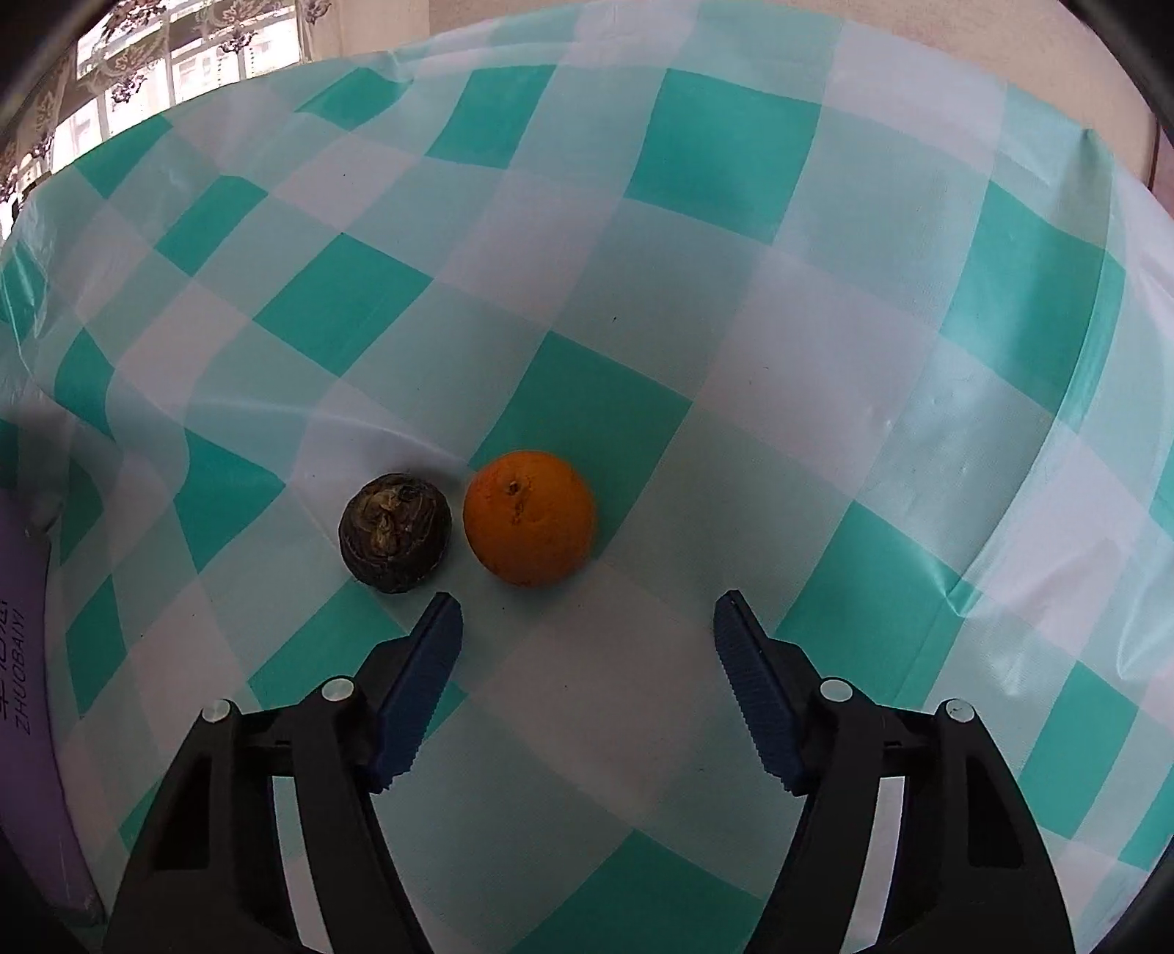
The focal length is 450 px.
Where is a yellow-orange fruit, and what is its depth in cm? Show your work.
Position in the image: (527, 505)
Edge pixels: (497, 459), (564, 577)
Size in the image = sqrt((564 - 497)^2 + (577 - 459)^2) = 136 px
Actual size: about 3.7 cm
Depth = focal length * actual size / size in the image = 450 * 3.7 / 136 = 12.2 cm
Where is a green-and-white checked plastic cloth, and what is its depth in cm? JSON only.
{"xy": [837, 312], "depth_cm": 11.3}
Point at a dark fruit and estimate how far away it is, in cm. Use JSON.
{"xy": [397, 525], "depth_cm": 12.4}
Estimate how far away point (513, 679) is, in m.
0.12
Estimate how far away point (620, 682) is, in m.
0.12
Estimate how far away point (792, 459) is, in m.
0.13
